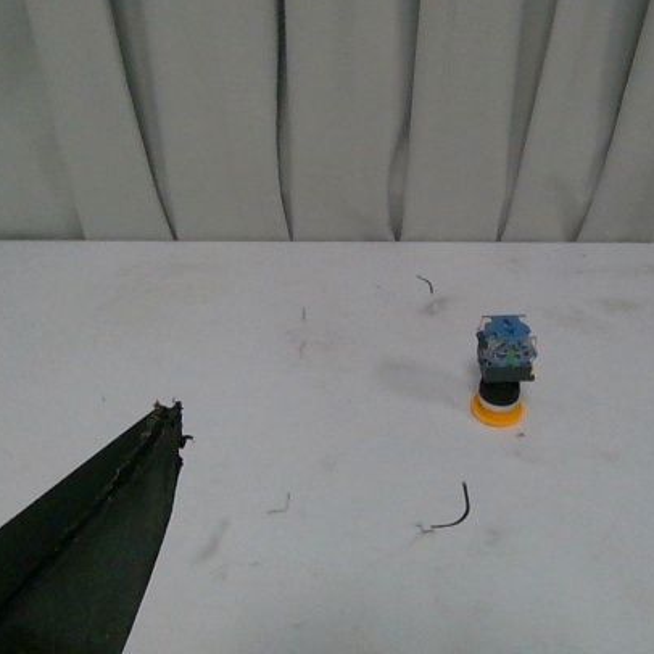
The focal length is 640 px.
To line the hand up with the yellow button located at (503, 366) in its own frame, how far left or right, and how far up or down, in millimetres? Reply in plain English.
Aligning the claw with the yellow button located at (503, 366) in the gripper's own frame takes 77 millimetres right and 201 millimetres down.
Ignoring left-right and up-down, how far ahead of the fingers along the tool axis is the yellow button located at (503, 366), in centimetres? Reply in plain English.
Only counting the approach direction, the yellow button located at (503, 366) is forward of the fingertip plane by 26.8 centimetres.
